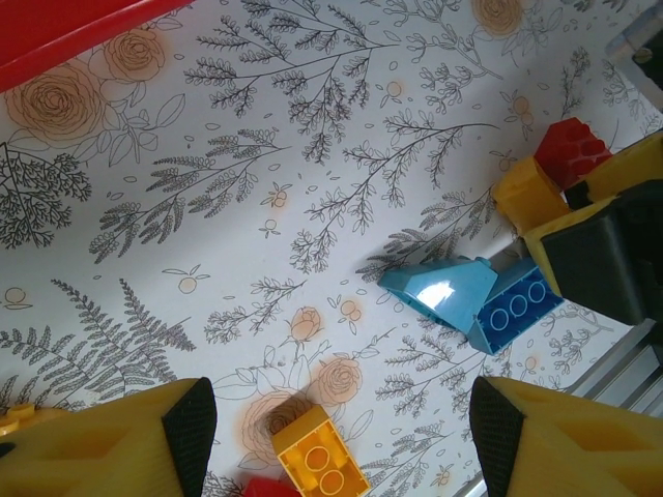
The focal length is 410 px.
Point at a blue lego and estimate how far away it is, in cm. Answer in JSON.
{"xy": [521, 297], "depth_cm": 24.3}
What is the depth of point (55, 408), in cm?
18.5
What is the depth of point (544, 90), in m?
0.273
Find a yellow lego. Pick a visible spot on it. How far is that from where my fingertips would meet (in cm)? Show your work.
Where the fingertips would meet: pixel (342, 396), depth ~ 9.4 cm
Yellow lego: pixel (309, 447), depth ~ 20.4 cm
Ahead = object depth - fingertip depth = 20.4 - 9.4 = 11.0 cm
Right of the fingertips ~ -1.5 cm
Down from the fingertips ~ 6.7 cm
Total distance = sqrt(ahead**2 + right**2 + down**2) = sqrt(11.0**2 + (-1.5)**2 + 6.7**2) = 13.0 cm
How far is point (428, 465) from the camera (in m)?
0.250
